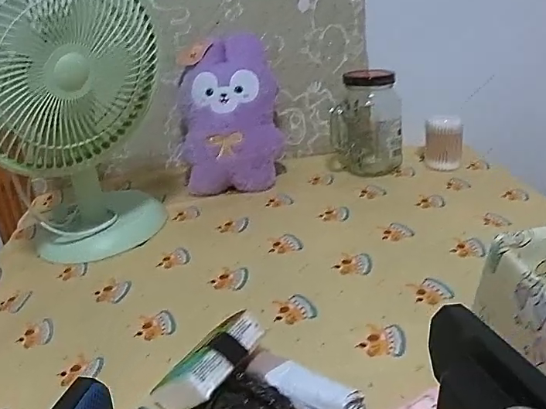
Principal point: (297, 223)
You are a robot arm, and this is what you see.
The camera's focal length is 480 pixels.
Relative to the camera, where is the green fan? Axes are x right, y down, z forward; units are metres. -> (-0.230, -0.157, 0.371)
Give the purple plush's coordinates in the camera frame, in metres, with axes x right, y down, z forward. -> (-0.096, -0.136, 0.614)
